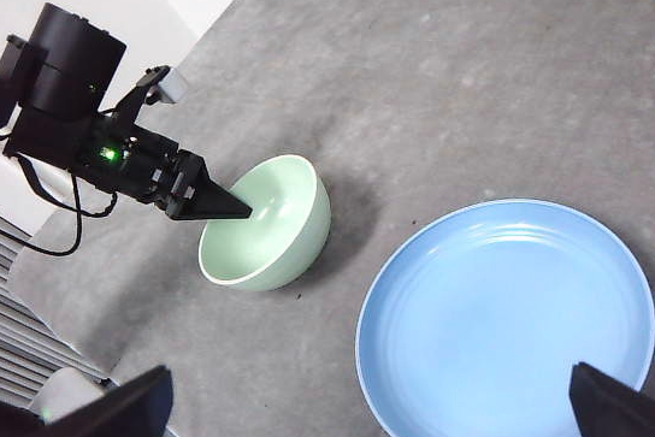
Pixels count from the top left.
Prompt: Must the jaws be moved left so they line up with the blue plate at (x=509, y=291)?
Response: no

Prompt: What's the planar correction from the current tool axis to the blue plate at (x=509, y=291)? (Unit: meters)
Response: right 0.099 meters / down 0.096 meters

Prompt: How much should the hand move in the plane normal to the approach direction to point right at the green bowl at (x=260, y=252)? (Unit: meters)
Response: left 0.106 meters / down 0.118 meters

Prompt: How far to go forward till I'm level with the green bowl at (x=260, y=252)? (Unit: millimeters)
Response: 384 millimeters

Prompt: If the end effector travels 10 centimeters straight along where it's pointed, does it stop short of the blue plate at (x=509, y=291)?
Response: yes

